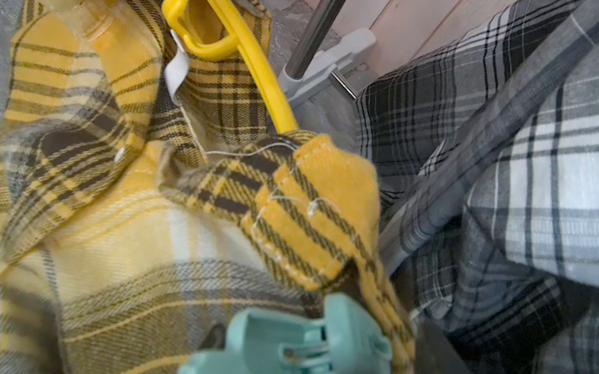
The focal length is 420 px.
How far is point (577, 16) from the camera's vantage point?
5.36 inches

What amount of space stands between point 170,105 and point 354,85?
44.4 cm

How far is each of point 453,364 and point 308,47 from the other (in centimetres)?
39.8

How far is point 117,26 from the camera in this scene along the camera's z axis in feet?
0.65

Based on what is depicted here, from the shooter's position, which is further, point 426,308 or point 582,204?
point 426,308

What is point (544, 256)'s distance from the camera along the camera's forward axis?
0.13 meters

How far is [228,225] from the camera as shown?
128 millimetres

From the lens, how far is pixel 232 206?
5.01 inches

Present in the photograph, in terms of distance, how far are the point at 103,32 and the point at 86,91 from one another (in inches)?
1.08

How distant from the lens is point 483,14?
0.53 metres

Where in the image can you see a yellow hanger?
(245, 40)

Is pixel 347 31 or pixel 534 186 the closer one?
pixel 534 186

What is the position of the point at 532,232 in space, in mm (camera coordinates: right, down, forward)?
(76, 13, 136)

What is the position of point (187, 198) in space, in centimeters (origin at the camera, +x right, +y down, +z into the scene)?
(-3.6, 0.2, 14.2)

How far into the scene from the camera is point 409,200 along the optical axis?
22.9 centimetres

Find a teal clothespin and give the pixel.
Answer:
(289,354)

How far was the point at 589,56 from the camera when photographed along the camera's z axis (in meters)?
0.12

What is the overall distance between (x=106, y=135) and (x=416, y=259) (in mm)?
156

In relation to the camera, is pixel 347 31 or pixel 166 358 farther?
pixel 347 31
